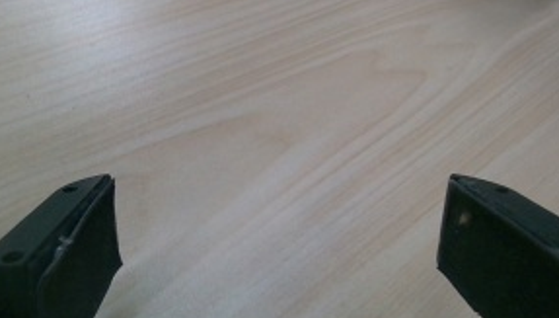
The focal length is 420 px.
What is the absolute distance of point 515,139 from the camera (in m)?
0.190

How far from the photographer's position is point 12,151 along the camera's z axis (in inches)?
5.14

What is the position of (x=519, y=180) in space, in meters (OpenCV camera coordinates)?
(0.094, 0.009, 0.177)

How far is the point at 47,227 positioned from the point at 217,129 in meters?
0.092

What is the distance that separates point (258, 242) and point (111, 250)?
0.176 ft

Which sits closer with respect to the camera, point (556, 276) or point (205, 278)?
point (556, 276)

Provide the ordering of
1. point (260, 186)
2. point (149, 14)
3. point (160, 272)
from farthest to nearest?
point (149, 14) > point (260, 186) > point (160, 272)

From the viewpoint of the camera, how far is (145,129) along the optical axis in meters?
0.149

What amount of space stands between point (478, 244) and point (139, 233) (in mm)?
91

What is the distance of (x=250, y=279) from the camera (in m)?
0.126

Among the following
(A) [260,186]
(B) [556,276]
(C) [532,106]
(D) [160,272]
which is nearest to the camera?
(B) [556,276]

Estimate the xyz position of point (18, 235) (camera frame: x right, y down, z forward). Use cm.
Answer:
(-4.4, 1.3, 6.6)

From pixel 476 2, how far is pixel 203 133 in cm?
18.6

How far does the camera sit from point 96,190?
0.085m

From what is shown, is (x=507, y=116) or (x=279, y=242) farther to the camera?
(x=507, y=116)

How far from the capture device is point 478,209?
8.6 cm

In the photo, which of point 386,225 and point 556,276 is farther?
point 386,225

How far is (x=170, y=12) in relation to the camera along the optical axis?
19.0cm

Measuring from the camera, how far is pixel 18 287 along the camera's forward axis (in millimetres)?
58

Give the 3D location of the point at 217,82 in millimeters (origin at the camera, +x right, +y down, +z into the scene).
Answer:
(-26, -31, 170)

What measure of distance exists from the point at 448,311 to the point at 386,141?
0.066 m

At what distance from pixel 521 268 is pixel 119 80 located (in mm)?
141

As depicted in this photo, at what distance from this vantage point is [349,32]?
0.210 m
